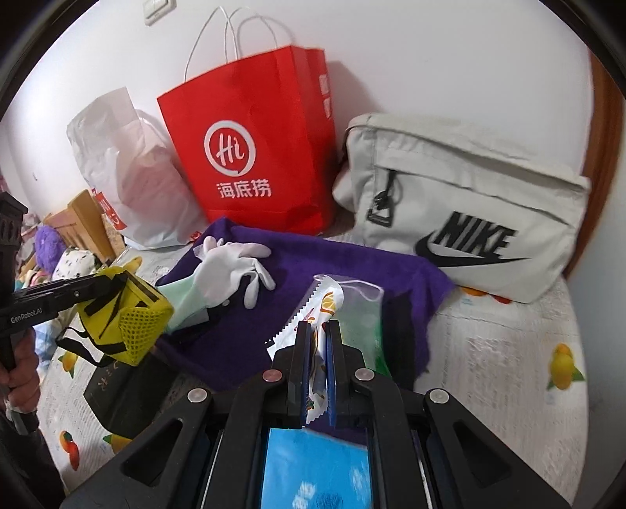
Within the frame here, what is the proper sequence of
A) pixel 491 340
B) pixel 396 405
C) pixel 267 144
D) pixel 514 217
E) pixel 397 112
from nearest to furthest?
pixel 396 405, pixel 514 217, pixel 491 340, pixel 267 144, pixel 397 112

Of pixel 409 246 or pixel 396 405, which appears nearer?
pixel 396 405

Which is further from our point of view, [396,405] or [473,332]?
[473,332]

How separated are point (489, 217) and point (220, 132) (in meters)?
0.34

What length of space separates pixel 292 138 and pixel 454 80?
0.856 feet

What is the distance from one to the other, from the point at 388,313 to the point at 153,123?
59.2 cm

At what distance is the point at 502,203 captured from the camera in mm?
196

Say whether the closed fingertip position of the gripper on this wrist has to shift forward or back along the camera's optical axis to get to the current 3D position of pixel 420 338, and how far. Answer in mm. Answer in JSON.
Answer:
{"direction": "forward", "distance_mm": 73}

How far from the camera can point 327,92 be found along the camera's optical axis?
280 millimetres

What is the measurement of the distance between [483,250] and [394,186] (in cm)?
12.3

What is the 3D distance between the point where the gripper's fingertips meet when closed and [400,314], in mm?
135

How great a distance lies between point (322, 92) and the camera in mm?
267

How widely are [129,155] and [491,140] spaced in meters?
0.52

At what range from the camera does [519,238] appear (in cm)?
19.5

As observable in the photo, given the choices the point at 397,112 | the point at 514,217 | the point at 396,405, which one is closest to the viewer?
the point at 396,405

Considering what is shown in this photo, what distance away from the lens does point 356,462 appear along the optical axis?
11.8 cm

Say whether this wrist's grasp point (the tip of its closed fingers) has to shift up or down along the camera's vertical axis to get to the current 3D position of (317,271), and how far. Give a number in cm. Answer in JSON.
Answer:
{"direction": "up", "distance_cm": 2.9}

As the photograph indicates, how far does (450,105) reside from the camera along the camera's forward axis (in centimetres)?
26.3

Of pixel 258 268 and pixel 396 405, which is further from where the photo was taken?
pixel 258 268

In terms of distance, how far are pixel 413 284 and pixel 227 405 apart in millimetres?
232

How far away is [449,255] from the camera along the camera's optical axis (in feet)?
0.79

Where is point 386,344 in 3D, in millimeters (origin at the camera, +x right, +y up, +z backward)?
(64, -73, -211)

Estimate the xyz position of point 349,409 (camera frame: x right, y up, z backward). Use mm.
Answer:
(10, -45, -66)

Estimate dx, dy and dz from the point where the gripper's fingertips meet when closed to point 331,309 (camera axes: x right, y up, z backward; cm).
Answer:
(0.6, 1.2, -0.7)

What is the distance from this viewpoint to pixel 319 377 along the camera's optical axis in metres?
0.11

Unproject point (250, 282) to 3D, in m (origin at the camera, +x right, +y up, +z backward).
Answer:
(-0.088, -0.021, -0.304)

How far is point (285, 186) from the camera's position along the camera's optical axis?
12.19 inches
